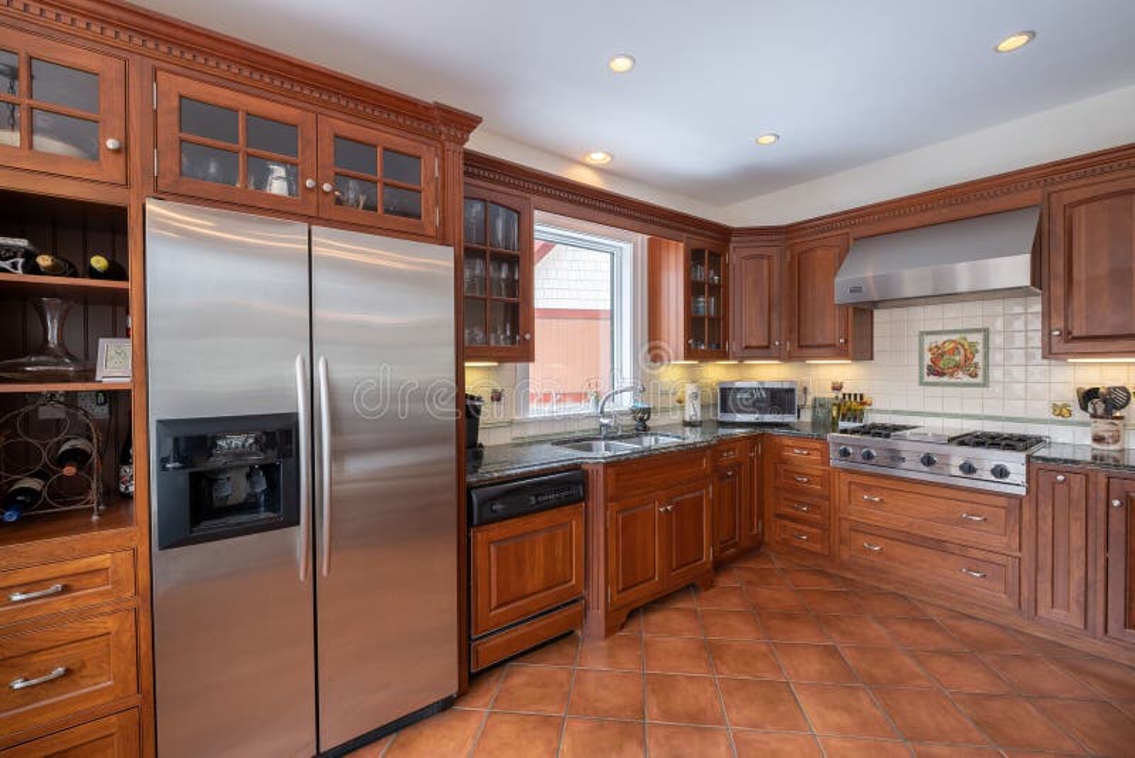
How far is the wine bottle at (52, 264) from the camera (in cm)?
145.6
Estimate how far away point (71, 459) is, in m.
1.67
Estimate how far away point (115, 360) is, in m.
1.54
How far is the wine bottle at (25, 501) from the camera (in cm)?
155.8
